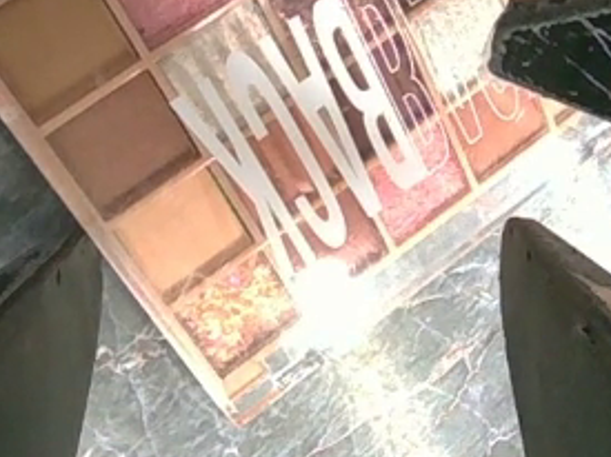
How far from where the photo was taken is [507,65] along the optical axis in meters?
0.136

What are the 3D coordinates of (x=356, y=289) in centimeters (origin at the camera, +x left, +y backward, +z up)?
(-0.9, -18.2, -1.1)

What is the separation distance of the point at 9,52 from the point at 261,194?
0.048 metres

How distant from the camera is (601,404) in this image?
3.95 inches

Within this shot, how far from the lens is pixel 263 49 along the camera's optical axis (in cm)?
14.9

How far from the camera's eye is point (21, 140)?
0.456ft

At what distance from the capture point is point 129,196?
15.0 cm

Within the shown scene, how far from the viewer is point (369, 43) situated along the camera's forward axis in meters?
0.157

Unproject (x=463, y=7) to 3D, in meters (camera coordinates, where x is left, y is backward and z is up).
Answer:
(-0.027, -0.161, 0.038)

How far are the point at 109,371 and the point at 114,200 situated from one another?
0.033m

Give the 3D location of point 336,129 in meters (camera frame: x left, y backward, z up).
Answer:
(-0.005, -0.162, 0.017)

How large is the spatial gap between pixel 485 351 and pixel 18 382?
0.123 metres

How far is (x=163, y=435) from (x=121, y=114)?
2.52 inches

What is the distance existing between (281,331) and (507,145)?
0.055 metres

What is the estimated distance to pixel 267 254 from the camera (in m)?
0.167

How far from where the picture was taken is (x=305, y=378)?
0.187m

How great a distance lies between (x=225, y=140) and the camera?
153mm

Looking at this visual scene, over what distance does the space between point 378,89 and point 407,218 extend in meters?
0.029
